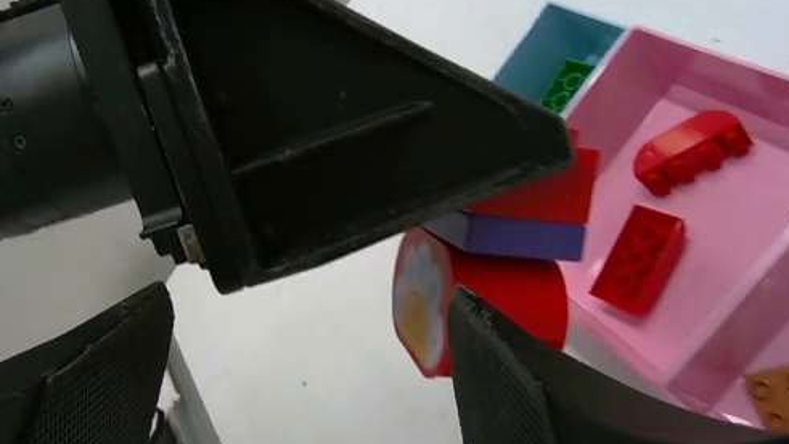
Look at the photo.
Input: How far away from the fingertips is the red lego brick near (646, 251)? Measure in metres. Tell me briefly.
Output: 0.305 meters in a straight line.
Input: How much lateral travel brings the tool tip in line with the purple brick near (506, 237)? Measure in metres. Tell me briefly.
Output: From here, 0.049 meters right.
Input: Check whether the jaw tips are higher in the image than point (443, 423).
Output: Yes.
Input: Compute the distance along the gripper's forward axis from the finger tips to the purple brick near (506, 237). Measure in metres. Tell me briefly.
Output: Roughly 0.016 meters.
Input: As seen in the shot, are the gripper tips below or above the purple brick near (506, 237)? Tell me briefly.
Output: In the shot, the gripper tips are below the purple brick near (506, 237).
